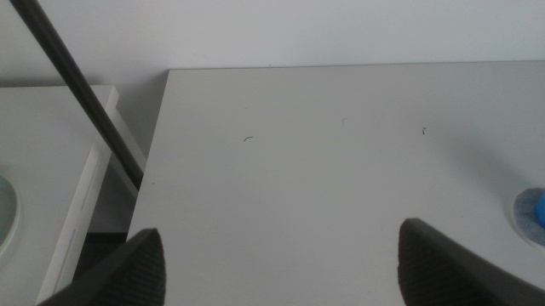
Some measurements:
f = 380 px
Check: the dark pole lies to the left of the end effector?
yep
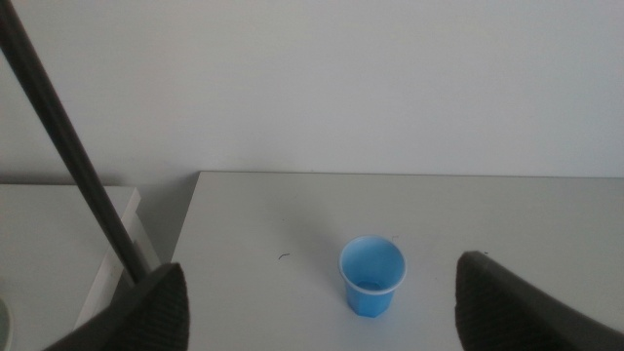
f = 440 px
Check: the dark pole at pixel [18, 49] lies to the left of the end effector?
yep
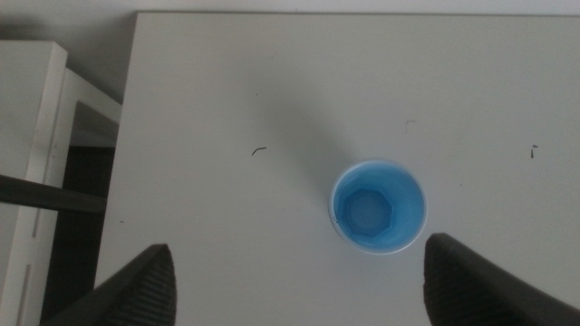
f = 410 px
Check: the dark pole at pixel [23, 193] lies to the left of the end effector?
yep
